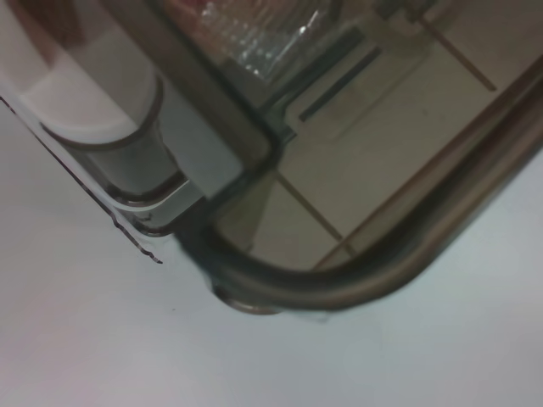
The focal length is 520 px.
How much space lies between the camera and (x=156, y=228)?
0.278 m

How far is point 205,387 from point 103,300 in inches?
3.03

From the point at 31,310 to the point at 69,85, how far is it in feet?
0.684

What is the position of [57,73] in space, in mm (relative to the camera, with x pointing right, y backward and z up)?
(-53, -129, 34)

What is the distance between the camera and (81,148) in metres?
0.140

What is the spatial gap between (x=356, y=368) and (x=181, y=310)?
0.108m

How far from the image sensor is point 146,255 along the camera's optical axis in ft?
0.991

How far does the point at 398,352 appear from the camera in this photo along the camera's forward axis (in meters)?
0.306

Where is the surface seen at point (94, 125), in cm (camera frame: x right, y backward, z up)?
(-4.4, -12.9, 2.1)

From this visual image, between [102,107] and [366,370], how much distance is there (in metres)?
0.234

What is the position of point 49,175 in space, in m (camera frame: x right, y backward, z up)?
(-0.128, -0.303, 0.020)

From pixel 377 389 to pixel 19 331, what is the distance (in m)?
0.207

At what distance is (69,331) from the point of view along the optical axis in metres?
0.298

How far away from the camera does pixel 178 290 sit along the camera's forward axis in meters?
0.301

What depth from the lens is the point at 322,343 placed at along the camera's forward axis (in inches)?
11.99

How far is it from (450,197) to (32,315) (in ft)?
0.955

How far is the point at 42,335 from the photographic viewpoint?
29.7 cm

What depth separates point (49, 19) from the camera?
0.127m
